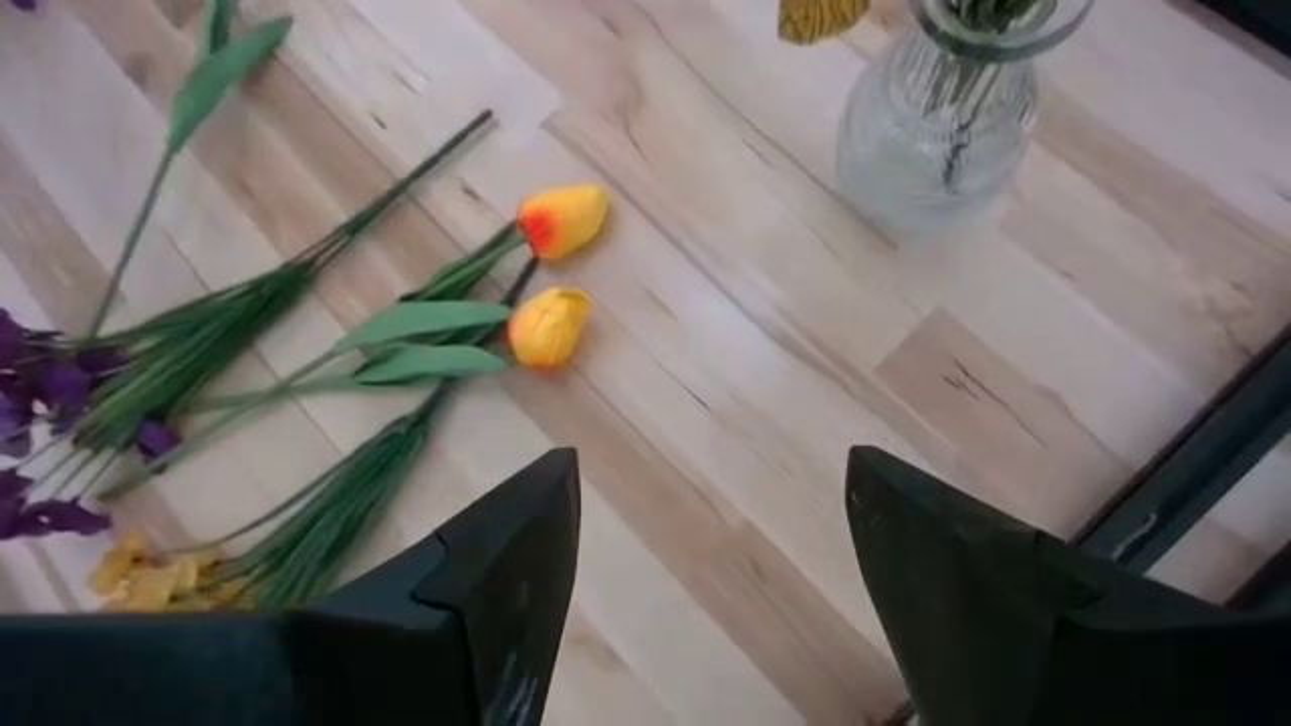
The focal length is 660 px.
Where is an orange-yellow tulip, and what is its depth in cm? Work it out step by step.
Location: (545, 325)
Edge pixels: (548, 289), (548, 368)
Size in the image = 368 - 289 = 79 px
Physical size: about 3.6 cm
Distance from the camera = focal length * physical size / size in the image = 660 * 3.6 / 79 = 30.1 cm
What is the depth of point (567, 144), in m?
0.346
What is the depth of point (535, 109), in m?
0.353
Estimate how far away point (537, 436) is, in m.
0.324
